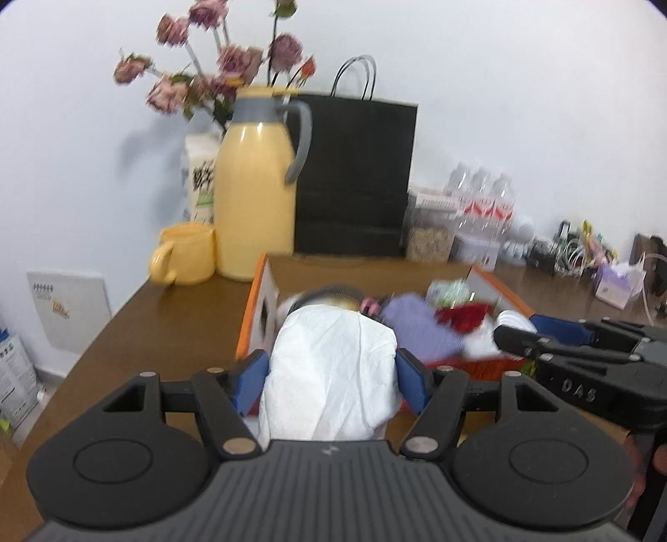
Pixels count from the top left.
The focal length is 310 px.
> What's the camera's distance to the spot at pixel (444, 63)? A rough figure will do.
Roughly 22 inches from the viewpoint.
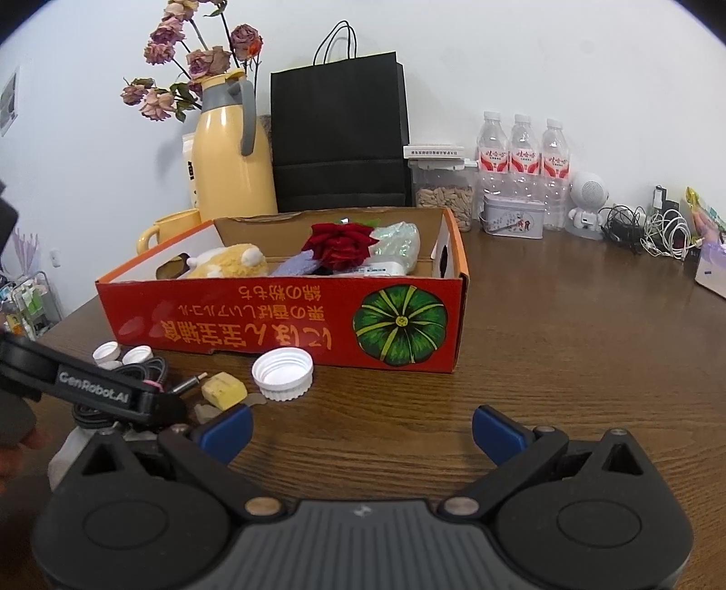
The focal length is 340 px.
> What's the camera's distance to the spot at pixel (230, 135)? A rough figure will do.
Roughly 17 inches from the viewpoint.
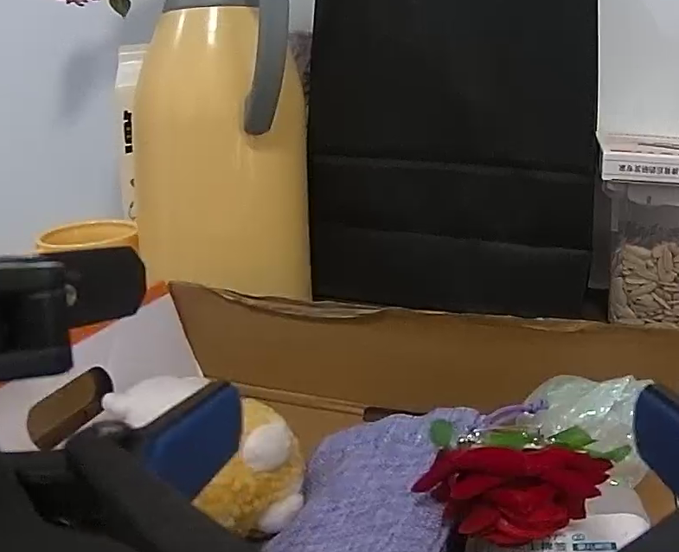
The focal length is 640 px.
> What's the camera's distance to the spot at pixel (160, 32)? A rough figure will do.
Roughly 18 inches from the viewpoint.
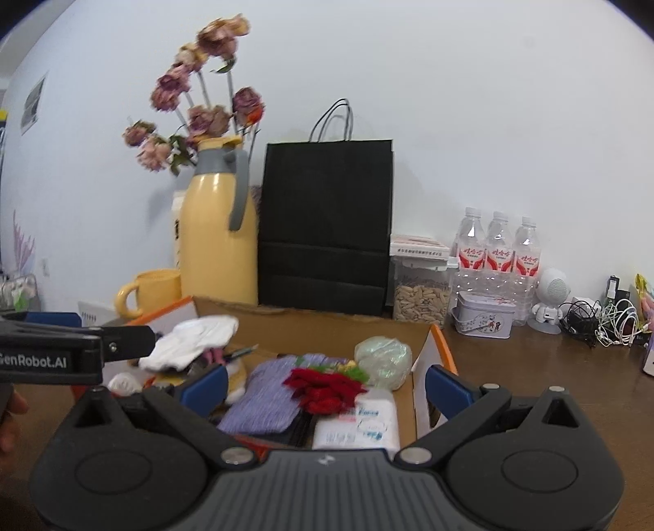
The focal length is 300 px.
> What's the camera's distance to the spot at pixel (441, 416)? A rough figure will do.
Roughly 8 inches from the viewpoint.
